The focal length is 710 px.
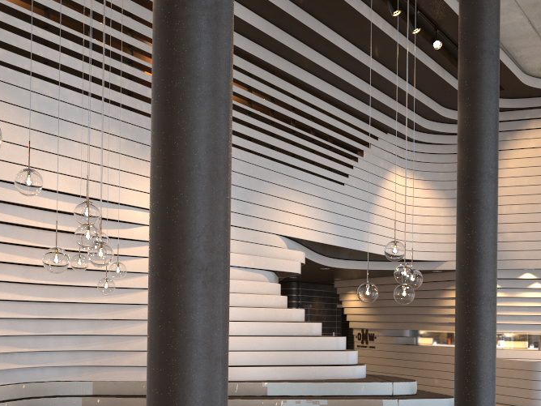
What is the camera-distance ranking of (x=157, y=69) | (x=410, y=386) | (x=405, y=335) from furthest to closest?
(x=405, y=335), (x=410, y=386), (x=157, y=69)

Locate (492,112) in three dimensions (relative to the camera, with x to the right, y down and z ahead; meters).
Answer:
(2.07, -0.82, 7.08)

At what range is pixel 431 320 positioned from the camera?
53.1 ft

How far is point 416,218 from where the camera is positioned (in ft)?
48.2

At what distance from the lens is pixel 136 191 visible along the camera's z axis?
796cm

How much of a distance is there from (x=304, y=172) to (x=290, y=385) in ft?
12.9

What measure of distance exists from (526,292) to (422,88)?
472cm

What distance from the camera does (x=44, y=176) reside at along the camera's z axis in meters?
6.88

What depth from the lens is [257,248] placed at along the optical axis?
9.96 meters

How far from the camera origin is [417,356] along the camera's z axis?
653 inches

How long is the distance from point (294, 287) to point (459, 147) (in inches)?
514

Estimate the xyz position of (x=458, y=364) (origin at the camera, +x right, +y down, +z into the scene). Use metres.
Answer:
(1.79, 1.53, 6.79)

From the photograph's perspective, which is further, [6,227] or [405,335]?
[405,335]

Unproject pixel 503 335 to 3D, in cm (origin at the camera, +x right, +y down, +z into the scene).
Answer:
(492, 282, 1526)

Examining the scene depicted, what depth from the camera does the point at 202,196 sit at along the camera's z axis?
3154 millimetres

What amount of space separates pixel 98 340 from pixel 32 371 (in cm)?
80

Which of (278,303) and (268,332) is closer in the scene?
(268,332)

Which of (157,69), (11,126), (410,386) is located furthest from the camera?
(410,386)

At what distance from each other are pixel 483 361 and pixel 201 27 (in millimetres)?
4688

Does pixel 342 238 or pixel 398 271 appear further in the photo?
pixel 342 238

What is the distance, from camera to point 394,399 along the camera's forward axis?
8.39m

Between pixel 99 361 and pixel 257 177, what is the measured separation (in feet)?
11.6

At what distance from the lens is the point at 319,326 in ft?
30.8
